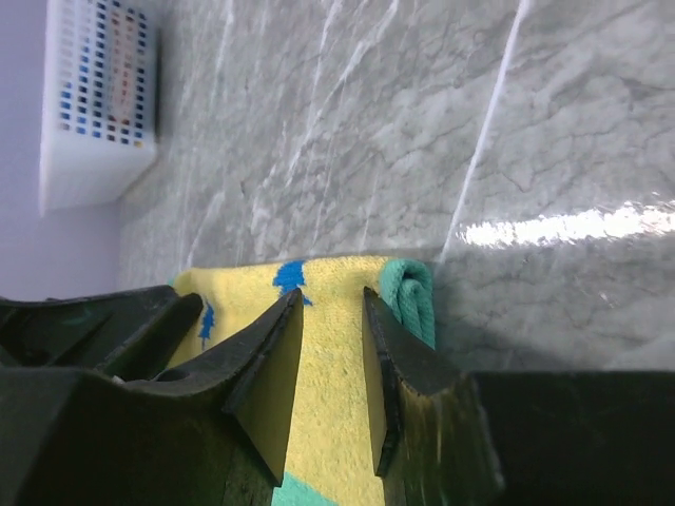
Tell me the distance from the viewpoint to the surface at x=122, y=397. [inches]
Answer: Depth: 1.6 inches.
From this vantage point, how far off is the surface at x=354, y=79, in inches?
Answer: It's about 6.9 inches away.
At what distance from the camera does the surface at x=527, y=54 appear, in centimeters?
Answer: Roughly 11.3 centimeters from the viewpoint.
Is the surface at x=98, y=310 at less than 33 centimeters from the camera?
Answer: yes
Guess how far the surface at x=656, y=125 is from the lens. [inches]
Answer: Looks like 3.5 inches.
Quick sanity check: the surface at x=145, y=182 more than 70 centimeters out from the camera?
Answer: no
